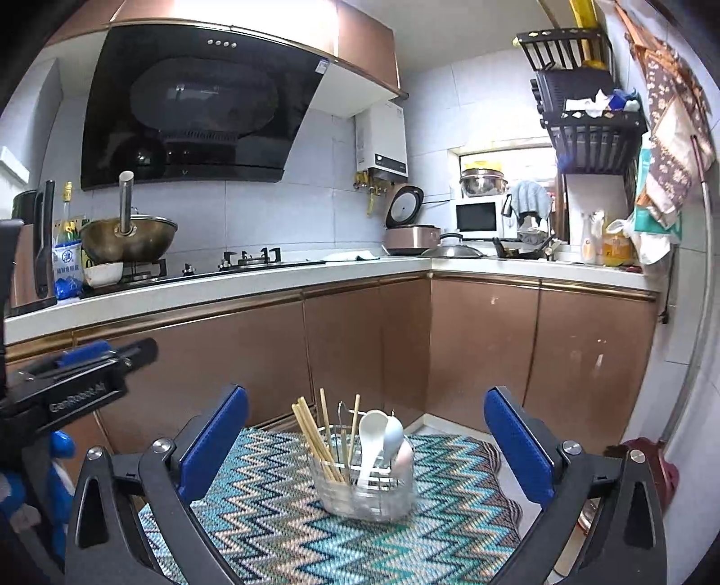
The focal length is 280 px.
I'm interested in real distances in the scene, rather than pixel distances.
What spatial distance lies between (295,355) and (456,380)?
2.338 feet

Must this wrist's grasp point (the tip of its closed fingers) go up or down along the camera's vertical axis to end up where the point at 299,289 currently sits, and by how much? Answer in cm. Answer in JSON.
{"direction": "up", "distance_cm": 8.1}

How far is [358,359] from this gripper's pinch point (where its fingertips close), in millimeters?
751

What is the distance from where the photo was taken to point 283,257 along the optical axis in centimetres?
124.8

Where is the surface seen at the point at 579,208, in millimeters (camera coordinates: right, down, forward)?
(1064, -490, 1018)

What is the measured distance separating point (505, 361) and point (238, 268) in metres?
0.96

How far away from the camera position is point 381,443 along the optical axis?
1.094ft

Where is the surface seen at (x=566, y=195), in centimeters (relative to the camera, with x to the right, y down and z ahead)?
(101.1, -56.0, 105.1)

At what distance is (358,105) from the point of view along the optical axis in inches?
47.22

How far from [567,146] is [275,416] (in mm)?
1391

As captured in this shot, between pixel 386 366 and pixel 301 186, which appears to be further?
pixel 301 186

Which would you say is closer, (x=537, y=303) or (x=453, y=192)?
(x=537, y=303)

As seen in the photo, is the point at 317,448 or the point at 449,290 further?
the point at 449,290

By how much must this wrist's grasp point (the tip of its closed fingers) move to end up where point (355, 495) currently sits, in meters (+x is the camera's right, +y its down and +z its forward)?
(-0.016, 0.215, 0.180)

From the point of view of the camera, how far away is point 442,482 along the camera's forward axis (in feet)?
1.29

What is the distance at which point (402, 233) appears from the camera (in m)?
1.50

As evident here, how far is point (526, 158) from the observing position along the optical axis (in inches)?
48.81

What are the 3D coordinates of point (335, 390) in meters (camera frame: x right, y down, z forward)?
(-0.094, 0.253, 0.811)

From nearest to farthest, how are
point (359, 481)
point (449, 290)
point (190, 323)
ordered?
point (359, 481), point (190, 323), point (449, 290)

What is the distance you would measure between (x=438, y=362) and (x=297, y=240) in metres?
0.86

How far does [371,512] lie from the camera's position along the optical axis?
1.025ft

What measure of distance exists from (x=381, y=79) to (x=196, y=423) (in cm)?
142.9

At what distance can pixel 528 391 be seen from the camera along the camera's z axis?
87.4 cm

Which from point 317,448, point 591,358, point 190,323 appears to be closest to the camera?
point 317,448

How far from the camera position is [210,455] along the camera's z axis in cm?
7.8

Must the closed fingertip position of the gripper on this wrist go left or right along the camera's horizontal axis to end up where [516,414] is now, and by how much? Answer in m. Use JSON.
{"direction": "right", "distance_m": 0.057}

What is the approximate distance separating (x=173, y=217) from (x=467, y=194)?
1.51 meters
